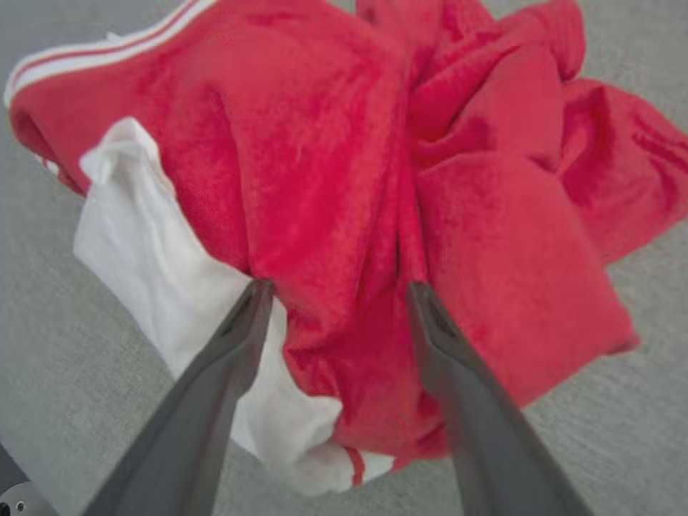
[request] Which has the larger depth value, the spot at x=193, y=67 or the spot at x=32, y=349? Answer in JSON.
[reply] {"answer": "spot at x=32, y=349"}
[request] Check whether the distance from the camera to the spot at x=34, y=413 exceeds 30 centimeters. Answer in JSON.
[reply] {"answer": false}
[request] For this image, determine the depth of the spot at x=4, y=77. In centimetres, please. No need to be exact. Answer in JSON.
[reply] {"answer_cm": 19}
